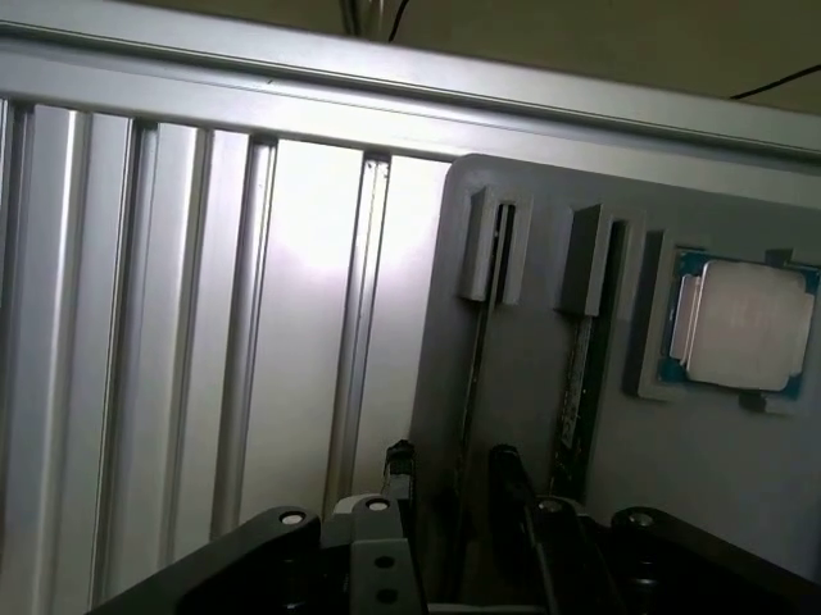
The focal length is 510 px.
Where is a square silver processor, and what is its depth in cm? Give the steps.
Pixel: (742, 314)
Edges: (732, 386), (752, 264)
Size in the image = √((752 - 732)² + (386 - 264)²) = 124 px
True size ≈ 4.1 cm
Depth = focal length · true size / size in the image = 510 · 4.1 / 124 = 16.9 cm
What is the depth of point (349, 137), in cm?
17.4
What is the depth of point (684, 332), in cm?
16.8
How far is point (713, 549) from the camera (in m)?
0.089
